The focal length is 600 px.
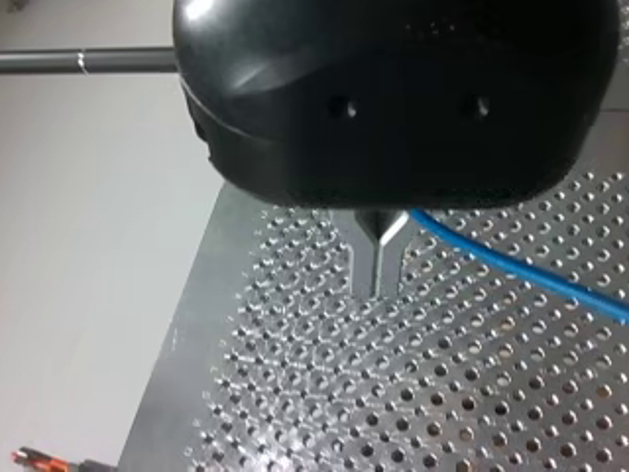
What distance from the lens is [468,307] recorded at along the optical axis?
1.369 ft

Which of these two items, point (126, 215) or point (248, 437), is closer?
point (248, 437)

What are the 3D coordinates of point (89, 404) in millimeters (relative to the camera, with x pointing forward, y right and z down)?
(1237, -463, 346)

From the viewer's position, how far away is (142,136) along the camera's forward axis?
1.633 meters

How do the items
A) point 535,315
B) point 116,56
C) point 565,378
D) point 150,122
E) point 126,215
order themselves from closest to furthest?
point 565,378, point 535,315, point 116,56, point 126,215, point 150,122

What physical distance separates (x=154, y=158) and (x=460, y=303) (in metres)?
1.290

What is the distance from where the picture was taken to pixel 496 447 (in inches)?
14.29

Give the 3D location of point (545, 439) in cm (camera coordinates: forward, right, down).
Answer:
(35.9, 14.1, 12.4)

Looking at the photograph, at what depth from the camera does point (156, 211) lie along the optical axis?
1472 mm

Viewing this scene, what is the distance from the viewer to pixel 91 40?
1926 millimetres

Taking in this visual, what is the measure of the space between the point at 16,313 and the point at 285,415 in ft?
3.919

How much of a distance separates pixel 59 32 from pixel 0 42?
8.76 inches

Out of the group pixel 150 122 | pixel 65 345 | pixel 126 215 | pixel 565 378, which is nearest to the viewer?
pixel 565 378

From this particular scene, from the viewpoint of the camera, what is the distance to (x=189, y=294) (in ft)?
1.572

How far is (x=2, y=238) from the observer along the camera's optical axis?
5.036 feet

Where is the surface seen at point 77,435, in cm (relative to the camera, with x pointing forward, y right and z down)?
(120.5, -47.5, 40.1)

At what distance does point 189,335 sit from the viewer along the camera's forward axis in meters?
0.459

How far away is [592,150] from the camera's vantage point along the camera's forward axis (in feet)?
1.524

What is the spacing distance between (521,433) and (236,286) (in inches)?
9.21

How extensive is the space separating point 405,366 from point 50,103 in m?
1.700

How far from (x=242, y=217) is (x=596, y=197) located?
279 millimetres

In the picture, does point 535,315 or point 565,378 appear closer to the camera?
point 565,378

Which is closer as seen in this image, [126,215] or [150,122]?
[126,215]
